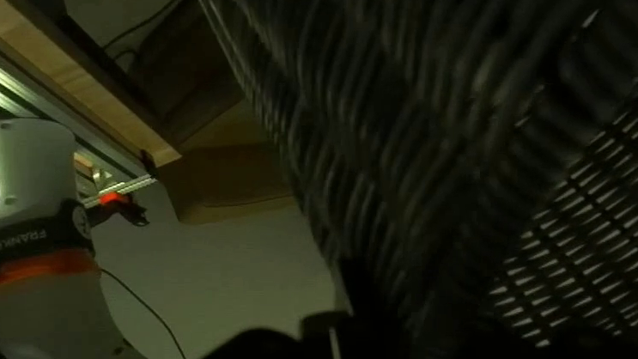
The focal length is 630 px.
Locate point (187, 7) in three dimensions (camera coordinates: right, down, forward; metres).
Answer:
(-0.411, -0.534, 1.980)

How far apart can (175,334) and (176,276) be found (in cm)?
21.5

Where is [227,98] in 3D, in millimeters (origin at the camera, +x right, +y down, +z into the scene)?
(-287, -253, 1981)

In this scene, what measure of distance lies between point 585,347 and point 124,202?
0.894 m

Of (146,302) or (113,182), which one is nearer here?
(113,182)

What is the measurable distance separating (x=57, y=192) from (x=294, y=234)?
1.954m

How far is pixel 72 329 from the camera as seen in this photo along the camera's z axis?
55.2cm

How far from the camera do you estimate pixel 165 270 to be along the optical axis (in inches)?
89.75

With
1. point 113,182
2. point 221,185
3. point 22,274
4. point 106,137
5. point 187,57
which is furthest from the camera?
point 221,185

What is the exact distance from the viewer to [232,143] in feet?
7.824

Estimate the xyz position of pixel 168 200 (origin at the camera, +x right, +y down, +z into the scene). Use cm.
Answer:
(-56.7, 7.9, 233.5)

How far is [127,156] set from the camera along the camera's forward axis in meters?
0.832

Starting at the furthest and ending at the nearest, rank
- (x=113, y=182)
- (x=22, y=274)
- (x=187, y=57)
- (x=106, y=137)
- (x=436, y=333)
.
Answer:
1. (x=187, y=57)
2. (x=113, y=182)
3. (x=106, y=137)
4. (x=22, y=274)
5. (x=436, y=333)

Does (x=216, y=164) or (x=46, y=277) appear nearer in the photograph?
(x=46, y=277)

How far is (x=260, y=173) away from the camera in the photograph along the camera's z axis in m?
2.471

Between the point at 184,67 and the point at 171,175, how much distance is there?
40.2cm

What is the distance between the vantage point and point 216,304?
2.341 meters

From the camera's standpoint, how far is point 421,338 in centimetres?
12.1

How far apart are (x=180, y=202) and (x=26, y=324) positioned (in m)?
1.666

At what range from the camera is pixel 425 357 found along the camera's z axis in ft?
0.396

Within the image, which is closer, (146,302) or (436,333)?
(436,333)

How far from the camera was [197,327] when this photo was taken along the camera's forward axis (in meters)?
2.286

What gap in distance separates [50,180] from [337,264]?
0.557m
